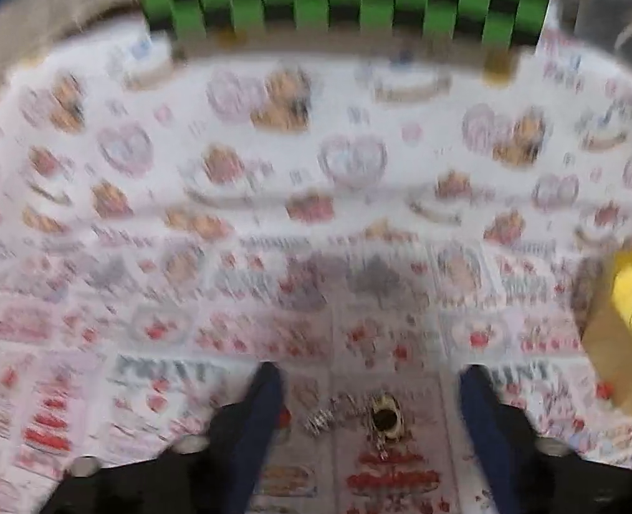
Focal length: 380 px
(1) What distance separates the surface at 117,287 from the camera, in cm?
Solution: Roughly 22.1 cm.
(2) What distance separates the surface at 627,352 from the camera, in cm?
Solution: Roughly 14.5 cm.
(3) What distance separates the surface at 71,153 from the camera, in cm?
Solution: Roughly 20.0 cm.
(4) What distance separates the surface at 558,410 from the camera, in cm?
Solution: Roughly 15.4 cm.
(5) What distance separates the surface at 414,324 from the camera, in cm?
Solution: Roughly 20.0 cm.
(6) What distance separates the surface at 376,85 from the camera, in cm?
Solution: Roughly 17.5 cm.
